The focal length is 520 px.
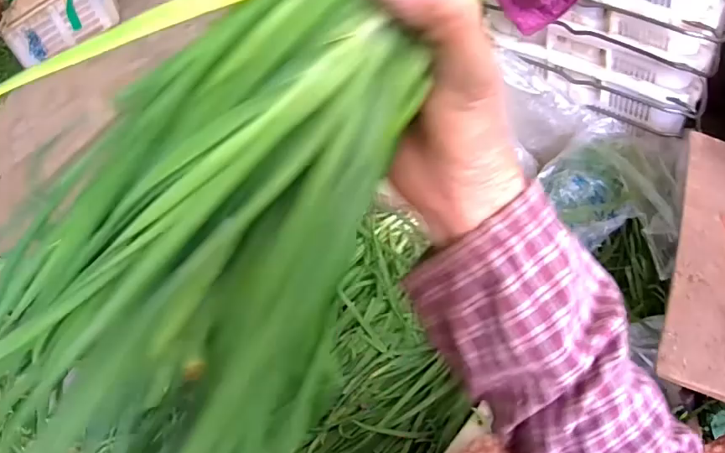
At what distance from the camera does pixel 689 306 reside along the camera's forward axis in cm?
60.4

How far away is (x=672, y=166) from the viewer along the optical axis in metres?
0.948

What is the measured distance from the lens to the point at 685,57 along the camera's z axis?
982mm

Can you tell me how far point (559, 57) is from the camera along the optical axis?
113.8 cm

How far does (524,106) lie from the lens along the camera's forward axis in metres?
1.133

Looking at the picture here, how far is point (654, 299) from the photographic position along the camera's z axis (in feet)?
2.790

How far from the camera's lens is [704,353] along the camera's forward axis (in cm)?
54.8
